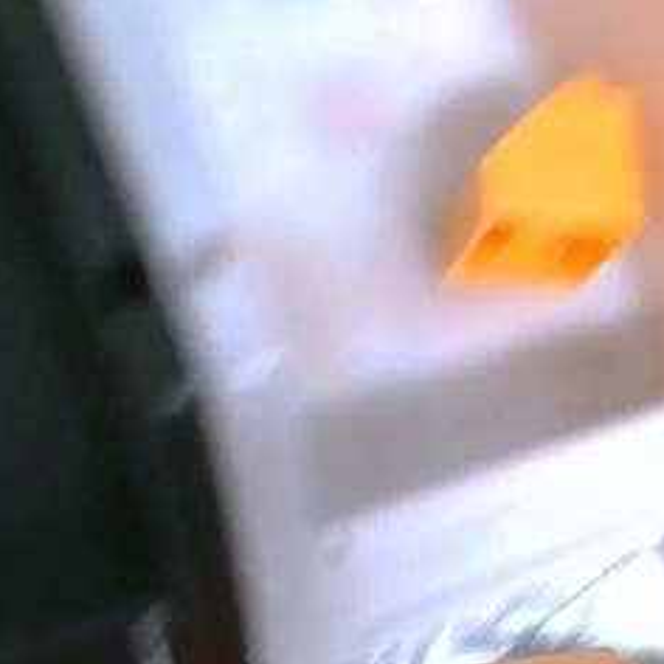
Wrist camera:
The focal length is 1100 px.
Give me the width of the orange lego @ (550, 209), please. 3.4 centimeters
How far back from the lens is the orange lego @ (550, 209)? 20.8 centimeters
